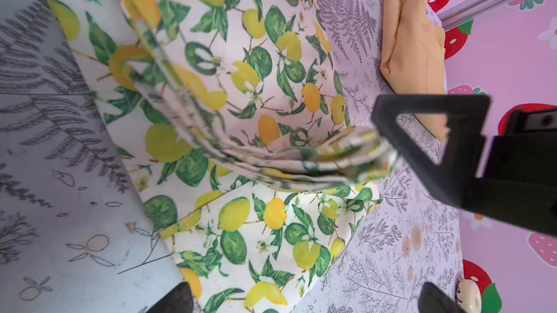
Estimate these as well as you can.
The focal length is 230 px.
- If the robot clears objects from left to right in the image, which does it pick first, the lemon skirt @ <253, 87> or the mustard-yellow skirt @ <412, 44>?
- the lemon skirt
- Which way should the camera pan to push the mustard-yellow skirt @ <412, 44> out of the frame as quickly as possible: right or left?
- left
